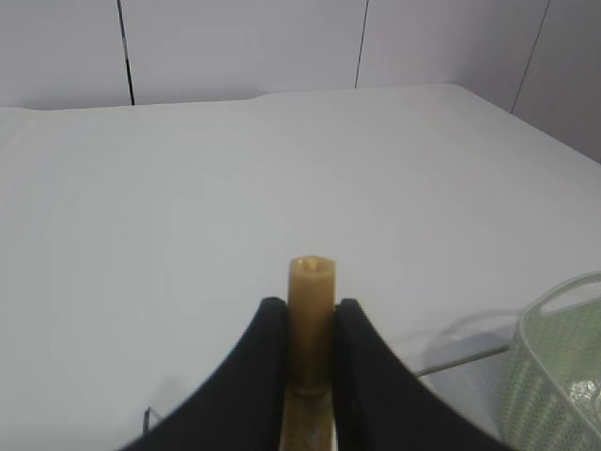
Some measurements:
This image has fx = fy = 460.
Operator: Compute the norm of the vector from the spot at pixel (123, 226) to the spot at pixel (208, 28).
A: 403 mm
B: 875 mm
Robot: A
Operator: What's nearer the camera in this picture, the spot at pixel (484, 376) or the spot at pixel (123, 226)?
A: the spot at pixel (484, 376)
B: the spot at pixel (123, 226)
Robot: A
Operator: How far into the scene is the spot at pixel (416, 427), counting from the camera?
A: 40 mm
B: 111 mm
C: 67 mm
D: 24 mm
Robot: C
Operator: i need the depth for the spot at pixel (334, 183)
A: 1165 mm
B: 590 mm
Robot: B
